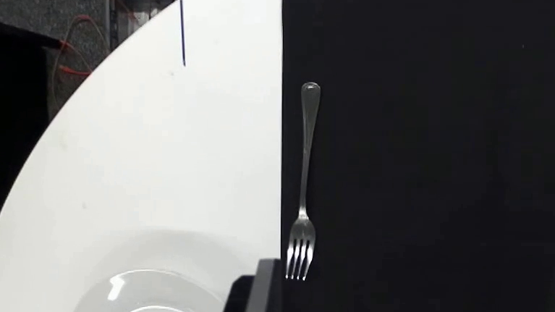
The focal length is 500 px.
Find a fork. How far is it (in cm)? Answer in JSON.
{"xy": [299, 254], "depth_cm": 48.3}
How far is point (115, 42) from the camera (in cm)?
134.8
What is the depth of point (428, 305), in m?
0.46
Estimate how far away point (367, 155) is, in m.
0.46
